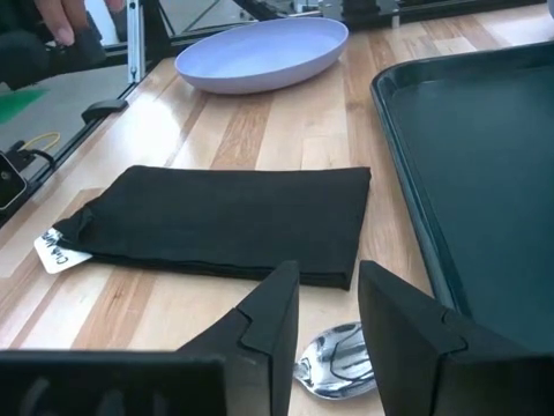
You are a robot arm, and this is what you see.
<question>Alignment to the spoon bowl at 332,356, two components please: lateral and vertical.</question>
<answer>You'd go 11 millimeters to the right and 84 millimeters down.</answer>
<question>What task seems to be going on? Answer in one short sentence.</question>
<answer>The gripper seems to be reaching for a spoon on the table, perhaps to set a place setting.</answer>
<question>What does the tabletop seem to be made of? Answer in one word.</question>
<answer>Wood</answer>
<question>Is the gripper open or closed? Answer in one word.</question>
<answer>Open</answer>
